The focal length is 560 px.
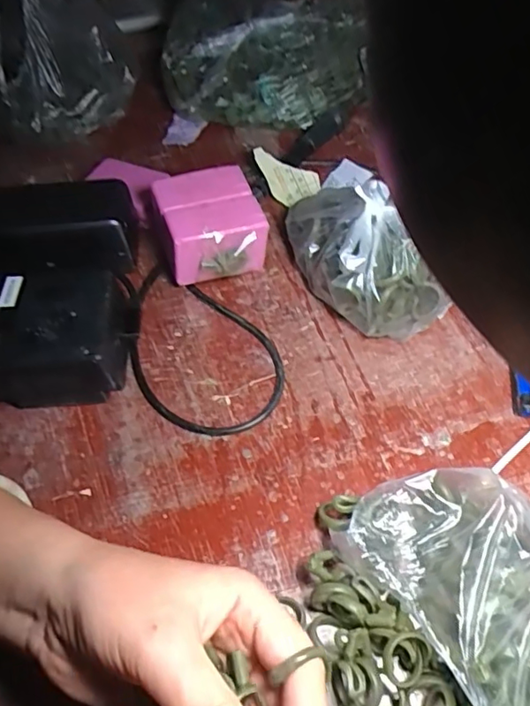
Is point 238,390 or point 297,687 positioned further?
point 238,390

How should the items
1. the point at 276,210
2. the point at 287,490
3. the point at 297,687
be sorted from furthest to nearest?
the point at 276,210 > the point at 287,490 > the point at 297,687

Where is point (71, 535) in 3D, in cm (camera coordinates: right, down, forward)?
(-8.7, 8.2, 25.4)

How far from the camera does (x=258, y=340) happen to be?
15.54 inches

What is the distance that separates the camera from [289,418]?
359mm

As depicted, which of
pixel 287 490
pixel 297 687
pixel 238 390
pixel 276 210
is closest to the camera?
pixel 297 687

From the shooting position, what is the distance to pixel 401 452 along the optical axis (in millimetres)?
341

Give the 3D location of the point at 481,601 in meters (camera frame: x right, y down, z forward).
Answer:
(0.095, 0.109, 0.241)

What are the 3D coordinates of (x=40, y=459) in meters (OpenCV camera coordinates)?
(-0.140, 0.066, 0.354)

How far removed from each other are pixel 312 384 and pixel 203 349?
0.267ft

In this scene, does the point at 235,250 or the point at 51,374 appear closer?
the point at 51,374

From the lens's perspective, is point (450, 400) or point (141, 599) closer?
point (141, 599)

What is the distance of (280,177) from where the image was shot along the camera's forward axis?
1.548 feet

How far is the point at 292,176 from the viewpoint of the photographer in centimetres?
47.5

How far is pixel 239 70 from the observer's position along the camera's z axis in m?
0.507

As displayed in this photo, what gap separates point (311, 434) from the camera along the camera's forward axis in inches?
13.88

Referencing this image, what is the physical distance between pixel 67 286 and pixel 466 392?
269 millimetres

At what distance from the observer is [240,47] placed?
0.508 m

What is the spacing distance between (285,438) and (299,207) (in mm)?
176

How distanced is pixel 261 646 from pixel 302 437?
145 millimetres

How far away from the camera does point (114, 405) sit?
37.3 cm

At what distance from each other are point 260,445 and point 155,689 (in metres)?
0.169

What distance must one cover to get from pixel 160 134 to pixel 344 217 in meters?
0.247
